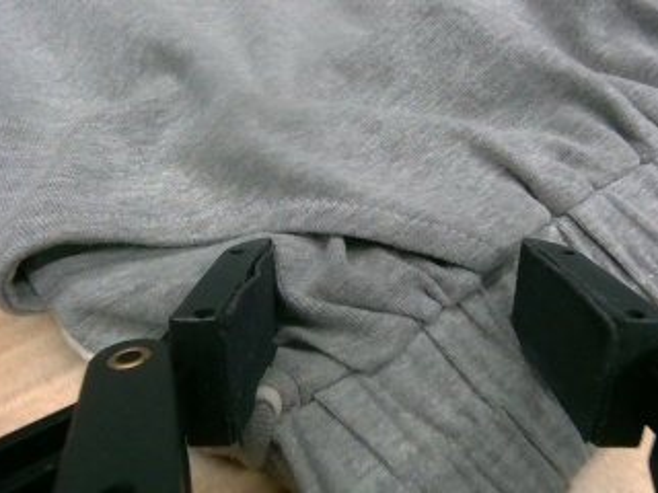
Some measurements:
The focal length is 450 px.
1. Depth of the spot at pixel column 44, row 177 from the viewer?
10.8 cm
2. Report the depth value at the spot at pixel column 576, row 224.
10.8 cm
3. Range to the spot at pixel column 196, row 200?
11.0 cm
